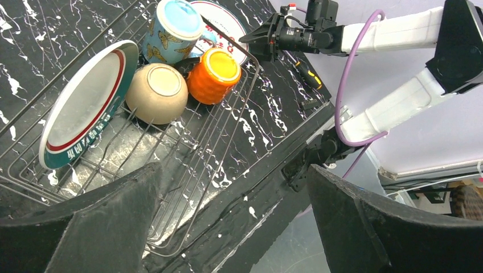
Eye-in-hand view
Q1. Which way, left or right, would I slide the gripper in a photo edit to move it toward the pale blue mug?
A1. left

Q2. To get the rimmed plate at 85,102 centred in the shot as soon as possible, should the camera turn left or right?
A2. left

